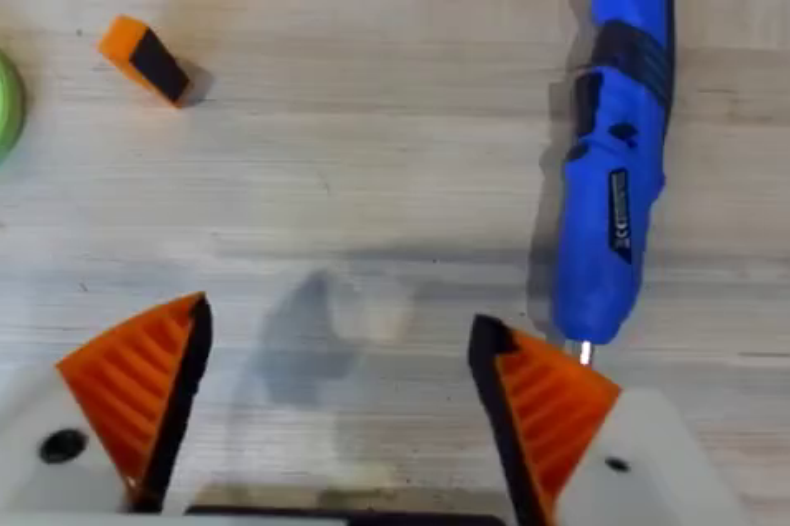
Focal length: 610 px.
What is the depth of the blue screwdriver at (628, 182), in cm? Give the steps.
Real size ≈ 5.2 cm
Edges: (565, 176), (663, 186)
Size in pixels = sqrt((663 - 565)^2 + (186 - 176)^2) = 99 px
Distance = focal length * real size / size in pixels = 610 * 5.2 / 99 = 32.0 cm
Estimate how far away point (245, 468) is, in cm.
37.2
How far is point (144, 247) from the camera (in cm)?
36.9
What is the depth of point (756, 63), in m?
0.36
